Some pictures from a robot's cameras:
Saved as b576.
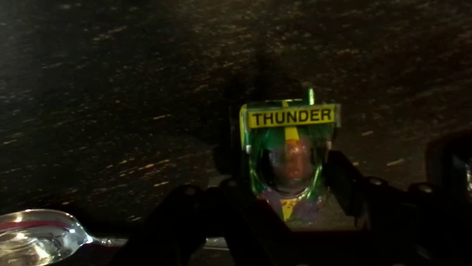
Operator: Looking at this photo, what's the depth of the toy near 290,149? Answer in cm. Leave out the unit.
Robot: 15.3
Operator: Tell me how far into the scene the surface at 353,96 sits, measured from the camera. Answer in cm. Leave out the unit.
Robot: 21.1
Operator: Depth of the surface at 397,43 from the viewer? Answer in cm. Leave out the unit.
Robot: 20.7
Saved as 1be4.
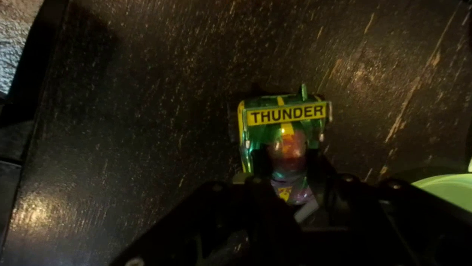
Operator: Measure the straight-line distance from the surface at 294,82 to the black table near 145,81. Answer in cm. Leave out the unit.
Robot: 11.4
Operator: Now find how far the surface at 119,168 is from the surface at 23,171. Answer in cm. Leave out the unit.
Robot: 7.6
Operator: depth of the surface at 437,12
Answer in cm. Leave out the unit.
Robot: 21.0
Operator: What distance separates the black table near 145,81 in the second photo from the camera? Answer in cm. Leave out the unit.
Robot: 21.0
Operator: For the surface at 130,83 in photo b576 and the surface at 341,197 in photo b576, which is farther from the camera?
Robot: surface at 130,83 in photo b576
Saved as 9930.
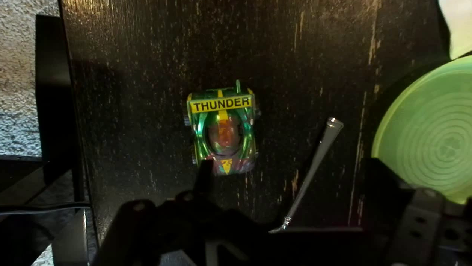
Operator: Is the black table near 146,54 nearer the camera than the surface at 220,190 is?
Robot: Yes
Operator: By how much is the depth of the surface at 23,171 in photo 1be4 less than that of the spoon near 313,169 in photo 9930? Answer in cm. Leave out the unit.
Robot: 5.9
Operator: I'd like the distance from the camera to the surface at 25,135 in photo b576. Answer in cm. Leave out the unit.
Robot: 18.5
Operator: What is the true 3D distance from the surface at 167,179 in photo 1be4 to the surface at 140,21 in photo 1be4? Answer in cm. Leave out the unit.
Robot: 12.3
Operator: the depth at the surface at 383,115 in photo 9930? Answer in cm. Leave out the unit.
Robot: 27.6
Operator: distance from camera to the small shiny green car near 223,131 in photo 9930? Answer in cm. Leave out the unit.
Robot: 22.0
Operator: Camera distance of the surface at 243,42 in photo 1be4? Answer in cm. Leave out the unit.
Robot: 20.7
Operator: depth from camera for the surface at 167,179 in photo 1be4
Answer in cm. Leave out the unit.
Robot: 22.8
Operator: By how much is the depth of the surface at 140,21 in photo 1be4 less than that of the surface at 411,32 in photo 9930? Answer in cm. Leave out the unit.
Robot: 5.5
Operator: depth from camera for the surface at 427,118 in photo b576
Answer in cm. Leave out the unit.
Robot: 22.4
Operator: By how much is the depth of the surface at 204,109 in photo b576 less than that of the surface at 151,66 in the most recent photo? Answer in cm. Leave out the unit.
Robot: 4.2
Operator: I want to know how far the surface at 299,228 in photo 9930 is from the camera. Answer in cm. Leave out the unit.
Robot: 30.0
